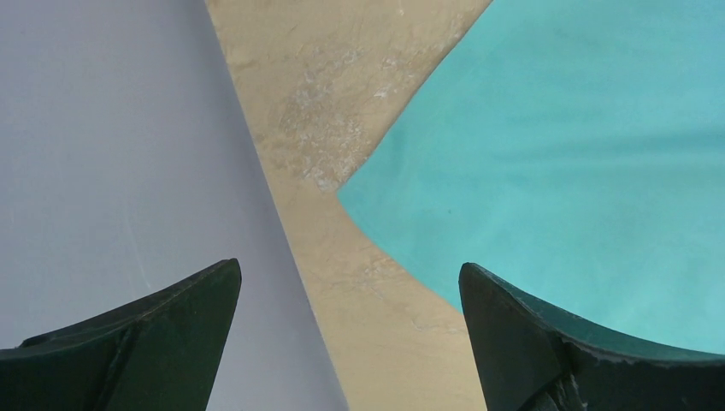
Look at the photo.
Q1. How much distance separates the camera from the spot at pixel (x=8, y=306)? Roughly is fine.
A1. The spot at pixel (x=8, y=306) sits about 19cm away.

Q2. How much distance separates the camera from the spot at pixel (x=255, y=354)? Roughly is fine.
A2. The spot at pixel (x=255, y=354) sits about 34cm away.

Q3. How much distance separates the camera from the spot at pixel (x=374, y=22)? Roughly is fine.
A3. The spot at pixel (x=374, y=22) sits about 27cm away.

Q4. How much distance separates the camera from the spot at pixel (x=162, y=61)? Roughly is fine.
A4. The spot at pixel (x=162, y=61) sits about 30cm away.

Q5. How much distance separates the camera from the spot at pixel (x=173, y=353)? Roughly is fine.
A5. The spot at pixel (x=173, y=353) sits about 10cm away.

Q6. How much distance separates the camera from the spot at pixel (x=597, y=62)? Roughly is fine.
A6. The spot at pixel (x=597, y=62) sits about 24cm away.

